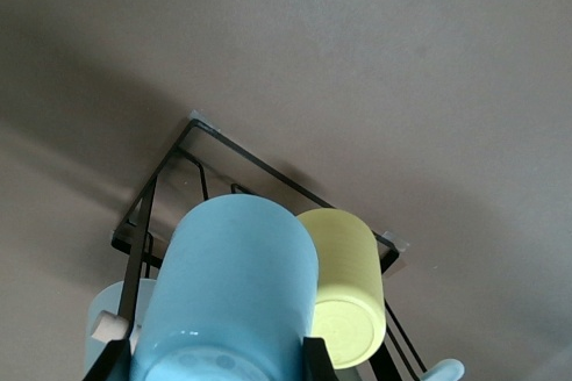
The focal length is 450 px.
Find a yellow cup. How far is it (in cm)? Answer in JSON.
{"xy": [349, 310], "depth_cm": 26.4}
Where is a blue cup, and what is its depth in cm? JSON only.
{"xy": [227, 323], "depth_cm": 13.2}
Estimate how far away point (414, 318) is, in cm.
47.0
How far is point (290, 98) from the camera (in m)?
0.348
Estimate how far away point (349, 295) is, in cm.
26.1
